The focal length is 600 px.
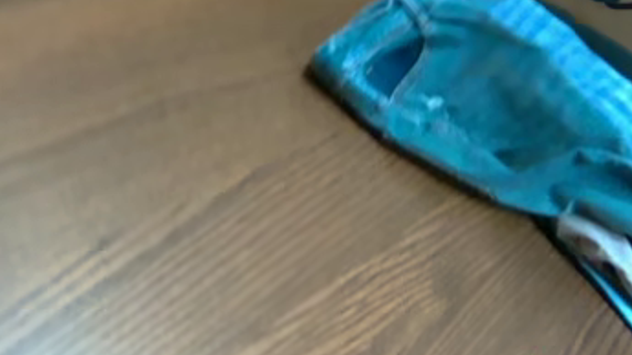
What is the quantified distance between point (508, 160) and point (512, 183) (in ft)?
0.106

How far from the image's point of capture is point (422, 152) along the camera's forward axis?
2.015ft

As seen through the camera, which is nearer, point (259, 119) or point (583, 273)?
point (259, 119)

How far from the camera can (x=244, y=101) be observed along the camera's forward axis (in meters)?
0.571

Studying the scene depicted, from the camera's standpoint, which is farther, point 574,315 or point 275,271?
point 574,315

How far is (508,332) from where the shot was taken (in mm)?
551

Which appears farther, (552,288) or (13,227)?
(552,288)

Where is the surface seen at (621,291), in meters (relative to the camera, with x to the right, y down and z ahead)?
(0.298, 0.114, 0.638)

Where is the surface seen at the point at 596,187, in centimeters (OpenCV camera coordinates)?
(27.1, 1.0, 63.0)

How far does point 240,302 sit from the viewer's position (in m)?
0.442

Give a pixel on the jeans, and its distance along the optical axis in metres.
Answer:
(495, 90), 0.648 metres

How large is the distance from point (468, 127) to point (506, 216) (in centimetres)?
10.0

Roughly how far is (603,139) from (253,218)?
363mm

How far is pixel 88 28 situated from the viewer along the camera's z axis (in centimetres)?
53.4

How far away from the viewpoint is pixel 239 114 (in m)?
0.557

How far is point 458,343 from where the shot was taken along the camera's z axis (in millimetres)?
517

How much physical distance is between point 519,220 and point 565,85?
0.143m

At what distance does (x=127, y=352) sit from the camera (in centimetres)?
37.9
